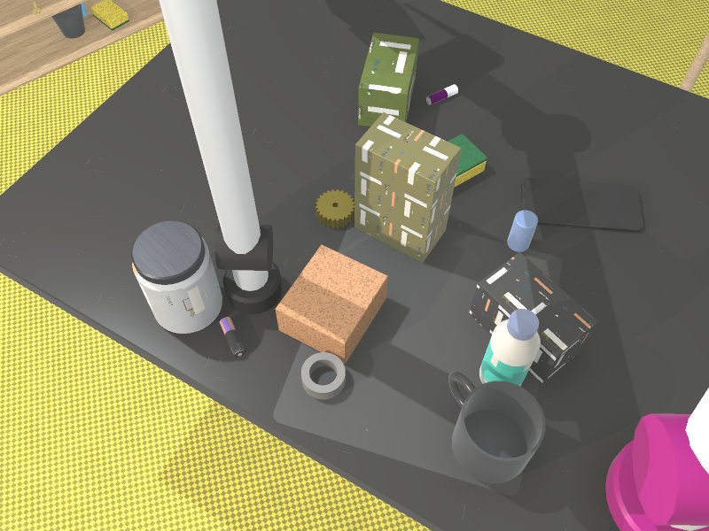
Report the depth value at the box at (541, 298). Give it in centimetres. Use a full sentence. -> In camera coordinates, the box at (541, 298) has a depth of 79.9 cm.
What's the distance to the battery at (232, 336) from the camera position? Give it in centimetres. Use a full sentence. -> Measured from the camera, the battery at (232, 336) is 83.7 cm away.
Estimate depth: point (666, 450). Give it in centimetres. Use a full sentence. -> Measured from the camera, point (666, 450) is 63.3 cm away.
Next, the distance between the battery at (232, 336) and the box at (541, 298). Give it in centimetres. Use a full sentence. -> The box at (541, 298) lies at a distance from the battery at (232, 336) of about 35.9 cm.
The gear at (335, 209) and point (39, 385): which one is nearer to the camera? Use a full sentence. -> Of the gear at (335, 209) and point (39, 385), the lower depth value goes to the gear at (335, 209).
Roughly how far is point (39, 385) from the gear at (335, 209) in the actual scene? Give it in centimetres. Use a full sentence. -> The gear at (335, 209) lies at a distance from point (39, 385) of about 91.9 cm.
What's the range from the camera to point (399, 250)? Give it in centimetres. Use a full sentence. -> The picture puts point (399, 250) at a depth of 92.0 cm.
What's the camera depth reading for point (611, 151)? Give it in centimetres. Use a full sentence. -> The estimated depth of point (611, 151) from the camera is 102.0 cm.
